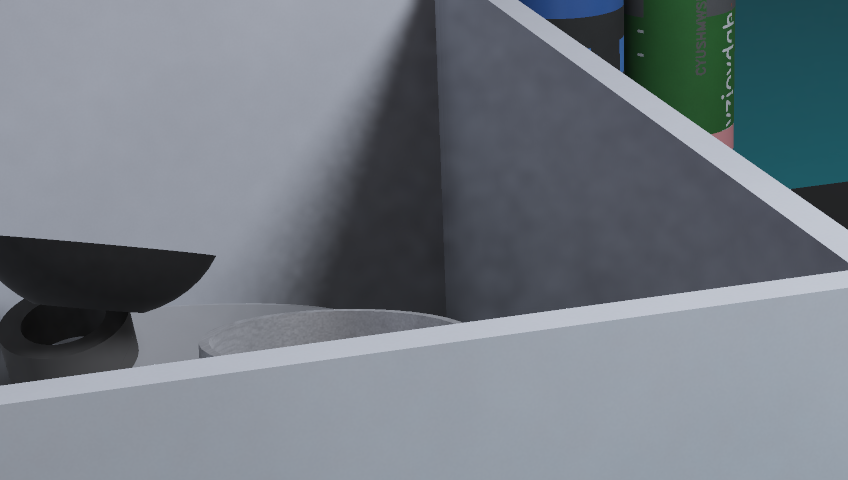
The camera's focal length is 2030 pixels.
In this image, the depth of the bowl @ x=97, y=274 is roughly 0.699 metres.
As the crow flies, the point at x=835, y=1 to the bowl @ x=97, y=274 is 0.878 metres.
Of the point at x=835, y=1 and the point at x=509, y=412, the more remote from the camera is the point at x=835, y=1.
Of the point at x=770, y=242 and the point at x=478, y=356, the one nearer the lens is the point at x=478, y=356.
The image puts the point at x=661, y=93 at a depth of 1.015 metres.
The point at x=104, y=42 is at a depth of 0.798 metres.
The depth of the point at x=634, y=410 is 0.460 metres.
